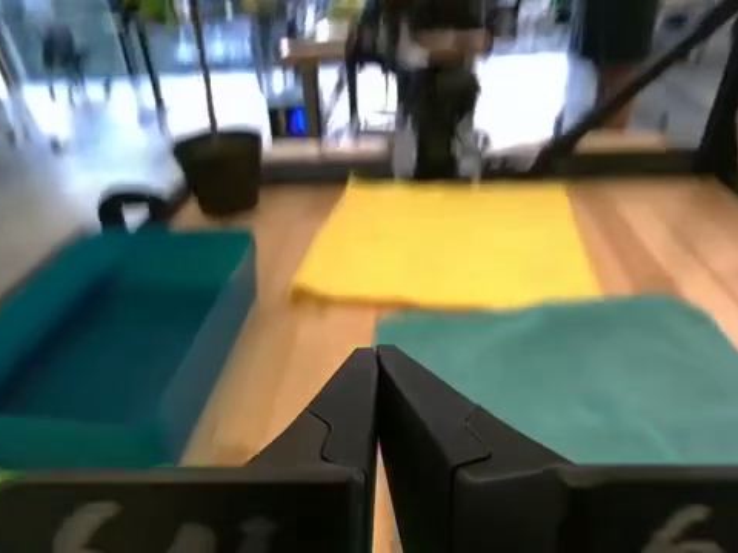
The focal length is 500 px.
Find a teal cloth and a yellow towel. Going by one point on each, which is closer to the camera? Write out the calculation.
Teal cloth: pixel (617, 377), depth ≈ 38.2 cm
Yellow towel: pixel (449, 246), depth ≈ 56.2 cm
Compare the depths: 38.2 < 56.2
Answer: teal cloth
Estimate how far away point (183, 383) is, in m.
0.339
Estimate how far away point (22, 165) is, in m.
3.937
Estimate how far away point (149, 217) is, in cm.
66.6
